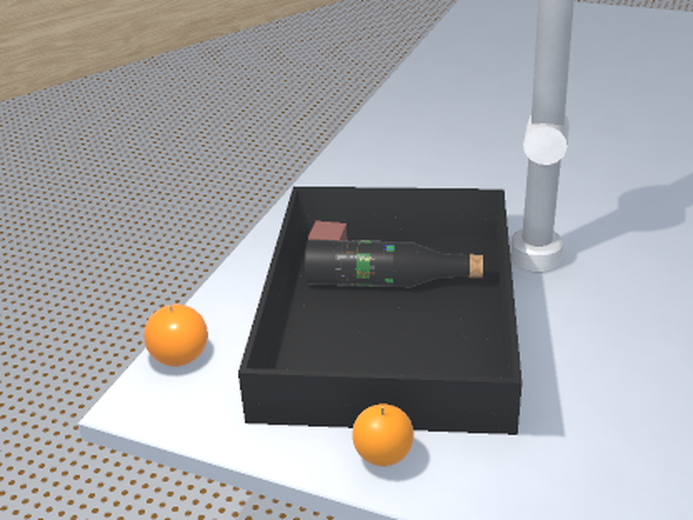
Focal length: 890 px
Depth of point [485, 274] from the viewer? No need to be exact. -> From where the picture was taken, point [485, 274] is about 1210 millimetres away.
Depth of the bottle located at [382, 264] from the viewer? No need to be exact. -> From where the picture was taken, the bottle located at [382, 264] is about 1158 millimetres away.
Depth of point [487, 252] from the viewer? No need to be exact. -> From where the picture was taken, point [487, 252] is about 1253 millimetres away.
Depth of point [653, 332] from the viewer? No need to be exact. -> From where the picture was taken, point [653, 332] is about 1100 millimetres away.
